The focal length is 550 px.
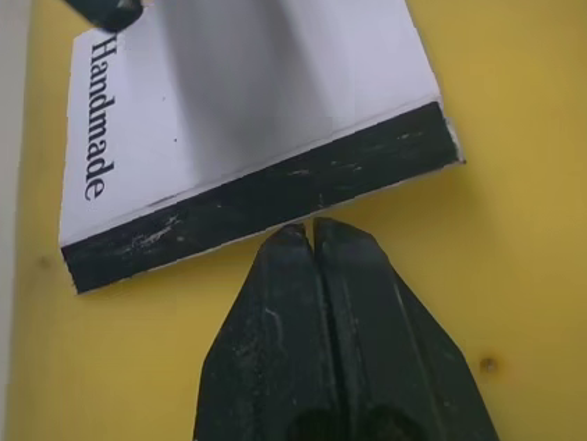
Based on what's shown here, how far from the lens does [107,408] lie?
0.11 m

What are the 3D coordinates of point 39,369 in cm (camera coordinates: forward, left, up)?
(11.9, 5.5, -3.2)

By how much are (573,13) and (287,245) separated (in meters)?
0.09

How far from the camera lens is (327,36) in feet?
0.35

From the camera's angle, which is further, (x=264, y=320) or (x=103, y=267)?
(x=103, y=267)

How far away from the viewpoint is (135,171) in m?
0.11

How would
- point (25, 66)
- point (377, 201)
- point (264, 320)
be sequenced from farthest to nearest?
point (25, 66) → point (377, 201) → point (264, 320)

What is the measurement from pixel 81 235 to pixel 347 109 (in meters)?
0.06

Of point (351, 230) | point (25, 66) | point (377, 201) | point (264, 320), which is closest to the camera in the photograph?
point (264, 320)

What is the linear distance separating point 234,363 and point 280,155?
4.6cm

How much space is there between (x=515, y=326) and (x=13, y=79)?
0.548 ft

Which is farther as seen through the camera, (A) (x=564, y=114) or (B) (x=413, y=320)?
(A) (x=564, y=114)

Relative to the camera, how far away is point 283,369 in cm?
6.3

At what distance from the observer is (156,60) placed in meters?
0.12

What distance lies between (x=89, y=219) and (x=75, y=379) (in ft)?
0.11

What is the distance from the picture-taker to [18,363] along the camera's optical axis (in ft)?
0.40

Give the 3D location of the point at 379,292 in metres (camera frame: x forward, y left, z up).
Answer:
(0.073, -0.011, -0.009)

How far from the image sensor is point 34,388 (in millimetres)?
118

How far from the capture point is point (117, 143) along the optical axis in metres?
0.12

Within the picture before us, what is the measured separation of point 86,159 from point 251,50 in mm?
43

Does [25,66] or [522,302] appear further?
[25,66]

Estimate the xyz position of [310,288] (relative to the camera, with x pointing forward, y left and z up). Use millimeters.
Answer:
(74, -2, -9)

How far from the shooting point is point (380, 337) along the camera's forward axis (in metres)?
0.07
